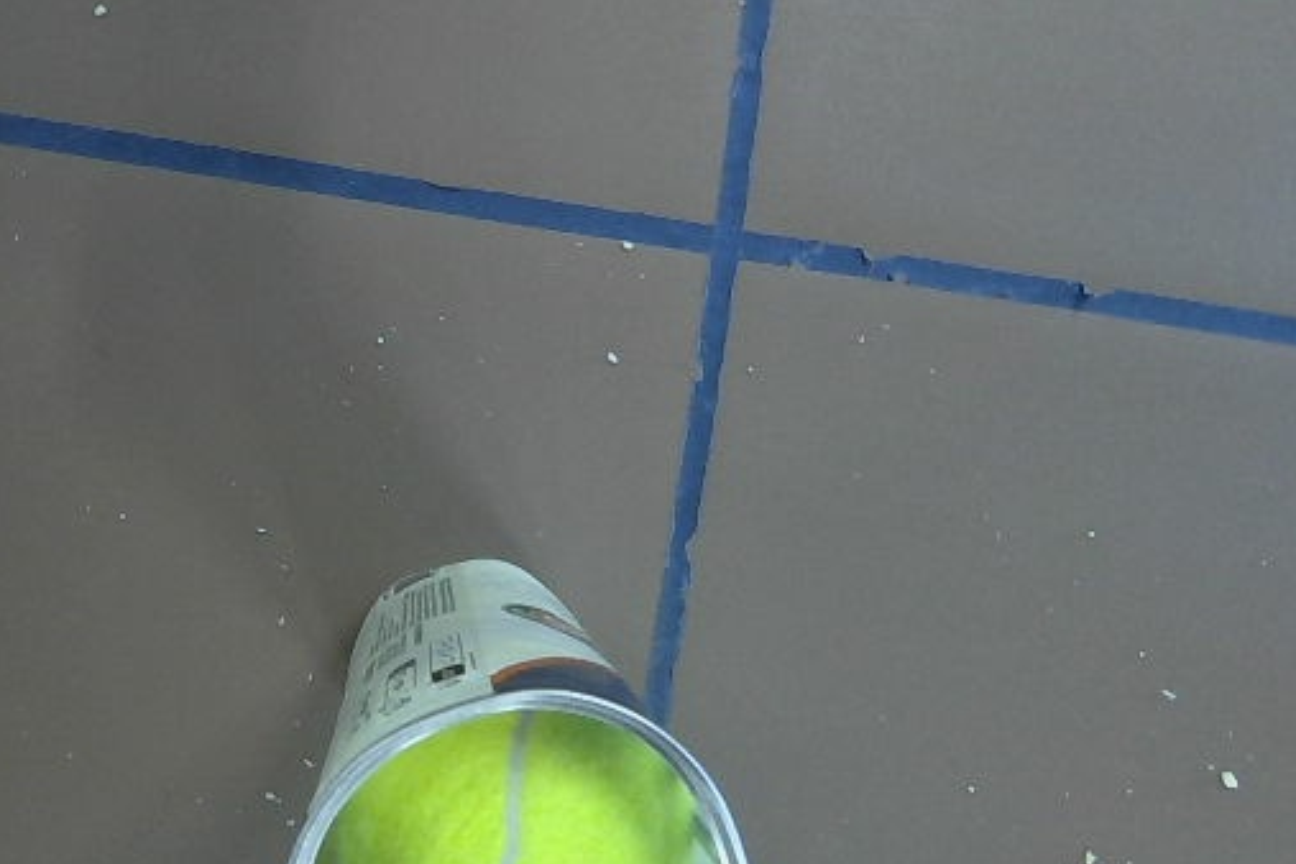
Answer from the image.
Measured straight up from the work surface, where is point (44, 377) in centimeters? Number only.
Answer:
0.0
